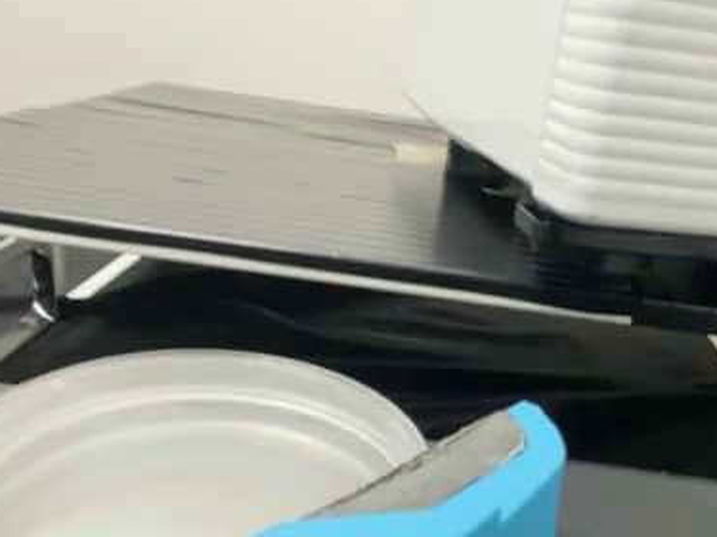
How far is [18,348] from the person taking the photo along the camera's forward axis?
0.656 meters

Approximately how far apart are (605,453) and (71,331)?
0.417 meters

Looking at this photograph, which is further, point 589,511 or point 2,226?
point 2,226

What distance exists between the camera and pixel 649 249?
33.6 cm

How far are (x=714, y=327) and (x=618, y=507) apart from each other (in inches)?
7.43

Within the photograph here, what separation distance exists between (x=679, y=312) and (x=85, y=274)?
0.567 meters

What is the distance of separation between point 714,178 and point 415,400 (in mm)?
375

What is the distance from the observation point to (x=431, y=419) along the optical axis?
0.614m

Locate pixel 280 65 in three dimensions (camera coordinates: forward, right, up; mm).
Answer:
(969, -85, 221)

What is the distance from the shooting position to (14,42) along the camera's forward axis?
996mm

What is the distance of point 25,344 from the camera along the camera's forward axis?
664 millimetres

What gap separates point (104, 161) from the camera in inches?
20.16

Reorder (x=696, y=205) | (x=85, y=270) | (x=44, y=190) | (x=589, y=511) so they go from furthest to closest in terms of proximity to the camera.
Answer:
1. (x=85, y=270)
2. (x=44, y=190)
3. (x=696, y=205)
4. (x=589, y=511)

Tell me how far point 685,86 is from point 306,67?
717mm

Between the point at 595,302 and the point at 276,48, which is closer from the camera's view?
the point at 595,302

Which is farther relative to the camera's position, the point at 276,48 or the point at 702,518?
the point at 276,48

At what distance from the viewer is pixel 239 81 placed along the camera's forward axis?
0.978 meters

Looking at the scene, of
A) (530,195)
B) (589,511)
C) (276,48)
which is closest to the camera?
(589,511)

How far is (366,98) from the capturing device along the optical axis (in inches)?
38.13

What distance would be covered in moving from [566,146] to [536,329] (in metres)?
0.501

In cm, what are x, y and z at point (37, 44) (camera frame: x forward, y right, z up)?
(99.4, -35.0, 24.4)

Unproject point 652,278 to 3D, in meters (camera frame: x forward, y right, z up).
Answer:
(0.386, 0.134, -0.004)

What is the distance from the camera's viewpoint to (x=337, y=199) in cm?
48.7
